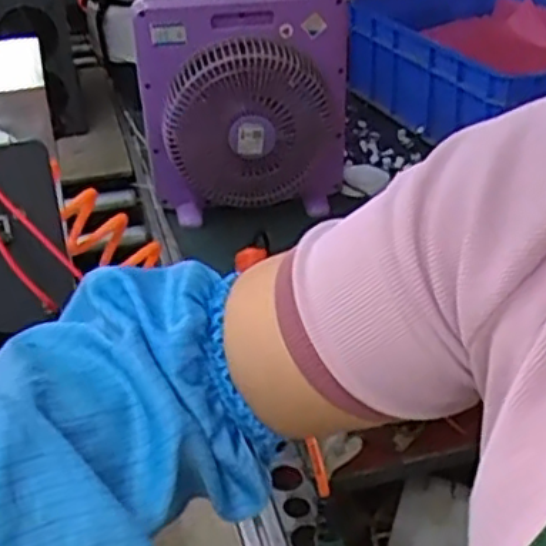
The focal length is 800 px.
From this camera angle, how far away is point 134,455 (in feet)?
1.042

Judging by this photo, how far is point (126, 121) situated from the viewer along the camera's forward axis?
172.2cm

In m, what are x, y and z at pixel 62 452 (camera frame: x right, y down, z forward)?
(-0.072, 0.061, 0.275)

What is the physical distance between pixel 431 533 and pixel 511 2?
45.51 inches

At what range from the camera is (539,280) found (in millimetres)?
248

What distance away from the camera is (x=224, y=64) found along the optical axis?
1.129 meters

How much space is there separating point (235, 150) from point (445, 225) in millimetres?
946

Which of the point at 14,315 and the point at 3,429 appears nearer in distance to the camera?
the point at 3,429

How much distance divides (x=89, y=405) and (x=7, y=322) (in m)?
0.366

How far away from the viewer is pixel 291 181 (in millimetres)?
1254

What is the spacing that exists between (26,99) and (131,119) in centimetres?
89.7

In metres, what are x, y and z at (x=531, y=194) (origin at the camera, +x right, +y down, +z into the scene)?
(0.081, -0.025, 0.250)

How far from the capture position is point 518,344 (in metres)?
0.254

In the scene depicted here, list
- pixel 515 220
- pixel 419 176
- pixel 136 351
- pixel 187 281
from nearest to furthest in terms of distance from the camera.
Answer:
pixel 515 220, pixel 419 176, pixel 136 351, pixel 187 281

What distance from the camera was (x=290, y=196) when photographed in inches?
50.19

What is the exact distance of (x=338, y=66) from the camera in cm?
121.2

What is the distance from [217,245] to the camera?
1267 millimetres

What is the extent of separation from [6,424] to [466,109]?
1.230 metres

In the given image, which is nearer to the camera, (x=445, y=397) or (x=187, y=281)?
(x=445, y=397)

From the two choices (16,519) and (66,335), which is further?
(66,335)

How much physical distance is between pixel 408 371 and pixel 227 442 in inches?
3.45

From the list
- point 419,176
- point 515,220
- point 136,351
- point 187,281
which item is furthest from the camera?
point 187,281

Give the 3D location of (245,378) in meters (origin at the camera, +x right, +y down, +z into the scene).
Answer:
(-0.011, 0.044, 0.332)
